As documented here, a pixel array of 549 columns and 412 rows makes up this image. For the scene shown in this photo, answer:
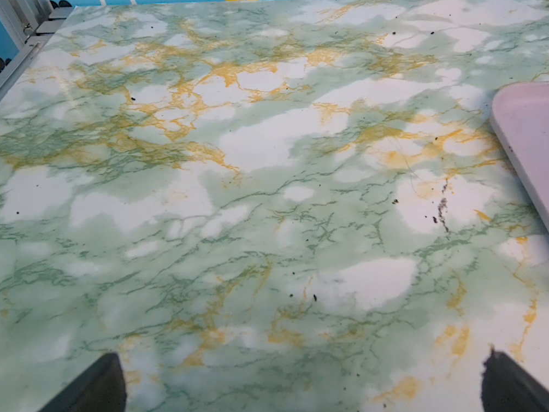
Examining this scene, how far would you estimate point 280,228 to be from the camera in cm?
21.2

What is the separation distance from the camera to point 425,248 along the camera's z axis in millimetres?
198

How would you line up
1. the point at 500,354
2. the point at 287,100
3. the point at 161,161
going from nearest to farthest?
1. the point at 500,354
2. the point at 161,161
3. the point at 287,100

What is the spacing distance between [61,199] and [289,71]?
0.186 metres

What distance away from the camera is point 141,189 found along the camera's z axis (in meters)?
0.236

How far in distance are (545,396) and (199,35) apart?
344mm

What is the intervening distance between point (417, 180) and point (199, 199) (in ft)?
0.444

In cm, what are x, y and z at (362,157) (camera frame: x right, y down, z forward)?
(5.9, -3.1, 23.8)

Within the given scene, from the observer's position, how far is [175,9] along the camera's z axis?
1.206 feet

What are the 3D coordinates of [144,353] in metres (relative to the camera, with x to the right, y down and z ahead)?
(-0.059, 0.062, 0.181)

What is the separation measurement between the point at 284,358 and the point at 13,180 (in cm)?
20.5

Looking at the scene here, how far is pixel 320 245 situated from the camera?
0.204 m

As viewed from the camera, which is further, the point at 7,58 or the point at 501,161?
the point at 7,58

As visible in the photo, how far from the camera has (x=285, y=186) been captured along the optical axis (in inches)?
9.02

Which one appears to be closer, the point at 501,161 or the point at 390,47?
the point at 501,161

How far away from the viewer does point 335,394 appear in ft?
0.541

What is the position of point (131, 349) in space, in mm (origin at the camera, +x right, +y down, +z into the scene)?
(-65, 61, 182)

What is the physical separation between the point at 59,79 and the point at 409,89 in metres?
0.289

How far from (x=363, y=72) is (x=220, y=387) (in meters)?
0.232

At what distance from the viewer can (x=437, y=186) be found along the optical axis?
22.0 cm

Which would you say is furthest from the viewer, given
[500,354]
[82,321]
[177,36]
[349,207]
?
[177,36]

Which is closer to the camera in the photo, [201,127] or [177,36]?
[201,127]

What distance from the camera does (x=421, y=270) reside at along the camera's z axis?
0.630 ft
